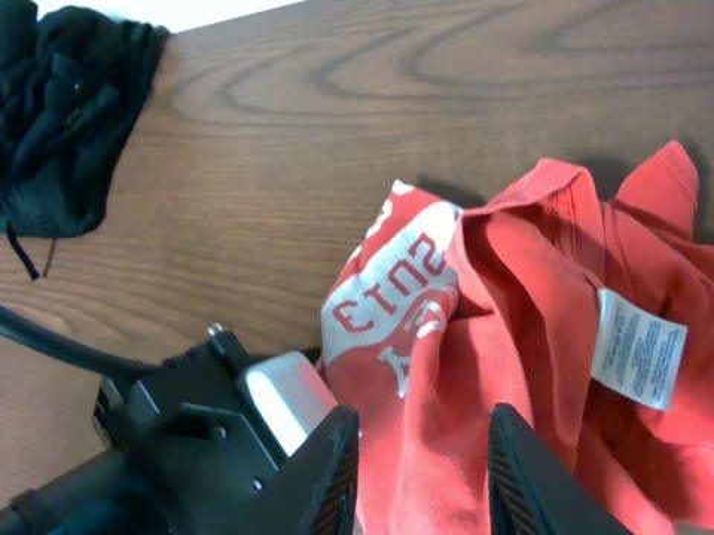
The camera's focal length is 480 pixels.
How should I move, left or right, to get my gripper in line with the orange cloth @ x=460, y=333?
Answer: right
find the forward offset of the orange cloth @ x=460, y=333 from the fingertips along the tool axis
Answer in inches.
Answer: 4.0
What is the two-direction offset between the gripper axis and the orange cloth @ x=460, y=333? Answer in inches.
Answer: 0.6 to the right; 1.5 down
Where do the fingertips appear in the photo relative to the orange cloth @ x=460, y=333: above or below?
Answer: below
